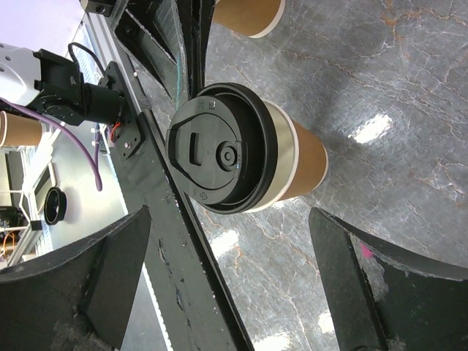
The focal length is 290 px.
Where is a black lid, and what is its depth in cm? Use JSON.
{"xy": [221, 134], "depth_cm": 17.4}
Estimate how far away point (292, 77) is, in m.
0.30
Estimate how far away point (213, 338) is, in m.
0.35
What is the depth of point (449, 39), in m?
0.22
